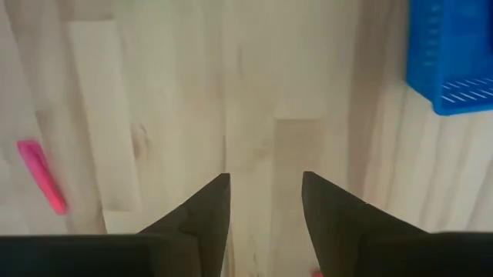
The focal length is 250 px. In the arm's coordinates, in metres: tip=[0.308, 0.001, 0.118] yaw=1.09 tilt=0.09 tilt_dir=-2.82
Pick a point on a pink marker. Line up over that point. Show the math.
Pink marker: at (29, 147)
Where the gripper would land: (264, 119)
Offset right in the picture ≈ -0.236 m
Offset up in the picture ≈ -0.030 m
Picture right, in the arm's axes = (cos(yaw), sin(yaw)) = (cos(1.09), sin(1.09)) = (0.462, 0.887)
Picture up, in the arm's axes = (-sin(yaw), cos(yaw)) = (-0.887, 0.462)
Move = offset right × picture right + offset up × picture up = -0.236 × (0.462, 0.887) + (-0.030) × (-0.887, 0.462) = (-0.082, -0.223) m
Goal = tip + move = (0.308, 0.001) + (-0.082, -0.223) = (0.226, -0.222) m
Length of the move = √((-0.082)² + (-0.223)²) = 0.238 m
Lined up before the move (within 0.02 m)? 0.238 ≥ 0.02, so no
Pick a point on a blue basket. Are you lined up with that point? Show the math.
Blue basket: at (437, 43)
Where the gripper would land: (264, 119)
Offset right in the picture ≈ 0.110 m
Offset up in the picture ≈ 0.064 m
Picture right, in the arm's axes = (cos(yaw), sin(yaw)) = (cos(1.09), sin(1.09)) = (0.462, 0.887)
Picture up, in the arm's axes = (-sin(yaw), cos(yaw)) = (-0.887, 0.462)
Move = offset right × picture right + offset up × picture up = 0.110 × (0.462, 0.887) + 0.064 × (-0.887, 0.462) = (-0.006, 0.127) m
Goal = tip + move = (0.308, 0.001) + (-0.006, 0.127) = (0.302, 0.128) m
Length of the move = √((-0.006)² + 0.127²) = 0.127 m
Lined up (within 0.02 m)? 0.127 ≥ 0.02, so no
